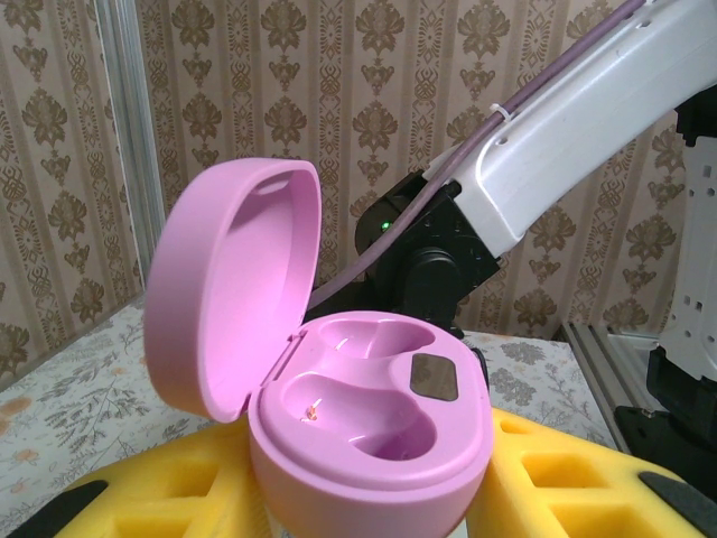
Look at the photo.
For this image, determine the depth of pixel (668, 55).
Approx. 231 mm.
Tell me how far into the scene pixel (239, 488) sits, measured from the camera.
Approx. 67 mm.
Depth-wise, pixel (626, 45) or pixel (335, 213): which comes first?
Pixel (626, 45).
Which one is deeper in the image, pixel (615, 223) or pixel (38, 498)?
Pixel (615, 223).
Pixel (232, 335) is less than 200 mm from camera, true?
Yes.
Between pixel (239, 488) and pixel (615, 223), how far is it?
Approx. 707 mm.
